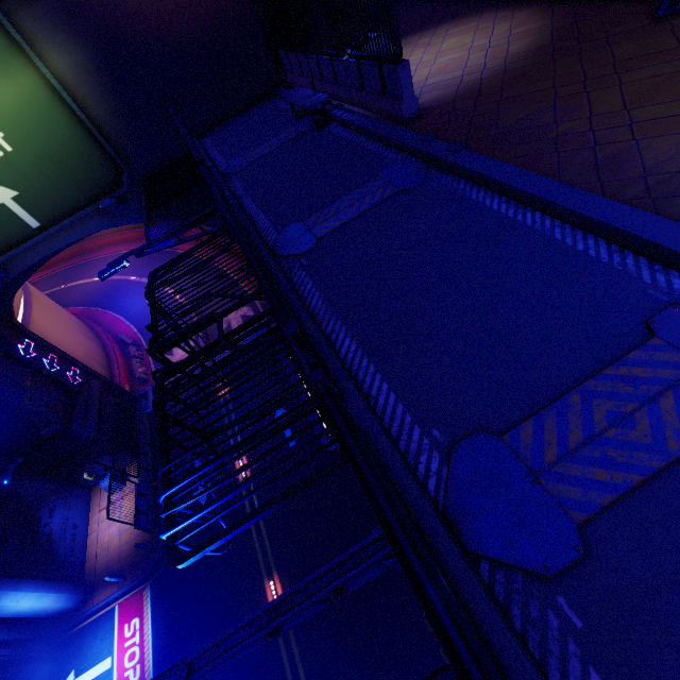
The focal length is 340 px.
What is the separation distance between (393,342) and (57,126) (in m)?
13.3

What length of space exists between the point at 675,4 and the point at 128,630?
87.7 feet

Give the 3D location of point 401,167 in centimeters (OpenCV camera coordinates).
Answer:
(114, -321, 632)

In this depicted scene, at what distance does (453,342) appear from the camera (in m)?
3.71

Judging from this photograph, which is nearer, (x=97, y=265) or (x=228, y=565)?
(x=228, y=565)

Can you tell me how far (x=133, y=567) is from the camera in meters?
17.1

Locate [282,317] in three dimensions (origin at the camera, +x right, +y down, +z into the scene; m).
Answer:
(-0.46, -0.18, 2.70)

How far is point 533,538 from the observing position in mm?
2455

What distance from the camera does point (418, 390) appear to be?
11.5 ft

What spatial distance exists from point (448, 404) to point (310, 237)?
3.86 metres

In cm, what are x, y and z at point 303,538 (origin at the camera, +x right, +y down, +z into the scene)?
(-167, 900, 1545)

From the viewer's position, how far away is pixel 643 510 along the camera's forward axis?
2.37m

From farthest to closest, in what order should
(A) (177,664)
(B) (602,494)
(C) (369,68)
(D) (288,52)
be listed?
1. (D) (288,52)
2. (C) (369,68)
3. (A) (177,664)
4. (B) (602,494)

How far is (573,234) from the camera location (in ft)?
13.3

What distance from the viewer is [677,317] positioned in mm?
3055

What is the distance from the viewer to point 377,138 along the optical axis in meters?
7.40

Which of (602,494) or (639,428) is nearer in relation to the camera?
(602,494)

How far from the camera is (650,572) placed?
7.16 ft

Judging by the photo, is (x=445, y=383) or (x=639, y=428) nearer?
(x=639, y=428)

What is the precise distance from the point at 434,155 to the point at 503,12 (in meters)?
7.47

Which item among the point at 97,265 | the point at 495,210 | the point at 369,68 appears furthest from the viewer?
the point at 97,265

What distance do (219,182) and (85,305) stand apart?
1501 inches

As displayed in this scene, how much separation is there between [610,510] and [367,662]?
1426 centimetres
